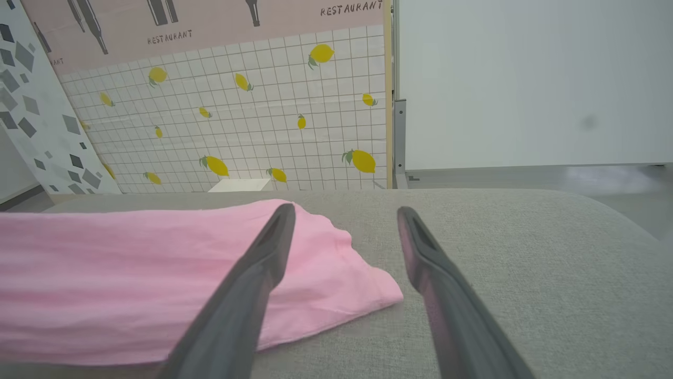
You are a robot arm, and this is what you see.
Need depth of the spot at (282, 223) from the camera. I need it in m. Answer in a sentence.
In this image, the depth of the spot at (282, 223) is roughly 0.094 m.
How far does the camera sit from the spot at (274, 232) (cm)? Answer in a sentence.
Relative to the camera, the spot at (274, 232) sits at a depth of 9.1 cm.
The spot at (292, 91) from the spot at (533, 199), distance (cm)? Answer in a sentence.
The spot at (533, 199) lies at a distance from the spot at (292, 91) of about 71.8 cm.
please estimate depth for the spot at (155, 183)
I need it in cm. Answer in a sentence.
The camera is separated from the spot at (155, 183) by 115.5 cm.
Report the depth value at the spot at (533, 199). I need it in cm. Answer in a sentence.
The estimated depth of the spot at (533, 199) from the camera is 37.0 cm.
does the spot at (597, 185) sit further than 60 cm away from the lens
Yes
